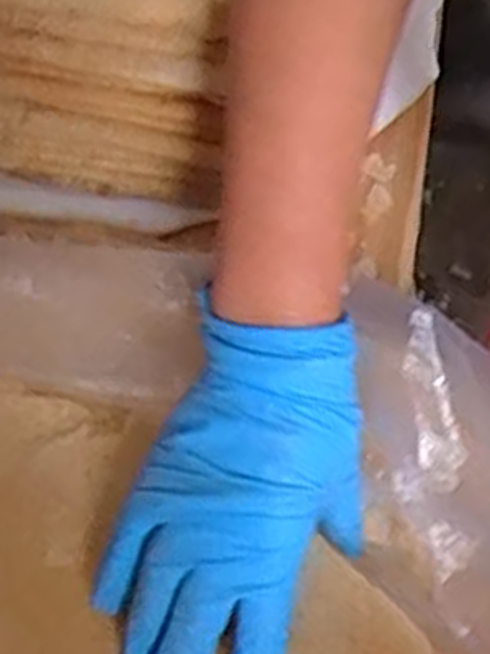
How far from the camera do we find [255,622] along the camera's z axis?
1.444 feet

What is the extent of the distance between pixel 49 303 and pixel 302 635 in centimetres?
18.8

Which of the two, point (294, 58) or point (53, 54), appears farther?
point (53, 54)

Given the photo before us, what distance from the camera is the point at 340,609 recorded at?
1.558ft

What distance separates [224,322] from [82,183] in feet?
0.620

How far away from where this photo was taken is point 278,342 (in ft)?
1.418

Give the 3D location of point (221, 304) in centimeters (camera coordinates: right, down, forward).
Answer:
(-1.0, -1.0, 44.2)

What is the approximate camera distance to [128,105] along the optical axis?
53.5cm

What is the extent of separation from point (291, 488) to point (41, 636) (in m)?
0.134

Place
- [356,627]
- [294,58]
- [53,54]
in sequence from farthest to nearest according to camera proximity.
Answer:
[53,54], [356,627], [294,58]

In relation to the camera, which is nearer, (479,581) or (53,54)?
(479,581)

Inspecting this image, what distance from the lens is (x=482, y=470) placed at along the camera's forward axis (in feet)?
1.476

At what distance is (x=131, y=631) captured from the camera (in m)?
0.459

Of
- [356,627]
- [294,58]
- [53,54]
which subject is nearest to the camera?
[294,58]

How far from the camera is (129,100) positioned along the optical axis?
53.3 centimetres

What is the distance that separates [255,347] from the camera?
17.13 inches

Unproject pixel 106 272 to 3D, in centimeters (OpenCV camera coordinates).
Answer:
(-6.8, -2.8, 52.0)

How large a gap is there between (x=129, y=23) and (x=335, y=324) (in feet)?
0.591

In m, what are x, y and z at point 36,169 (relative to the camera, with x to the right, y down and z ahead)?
(-0.118, -0.089, 0.585)

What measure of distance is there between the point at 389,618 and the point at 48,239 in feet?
0.782

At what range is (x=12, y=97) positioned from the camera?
534 millimetres

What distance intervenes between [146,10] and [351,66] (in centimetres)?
12.3
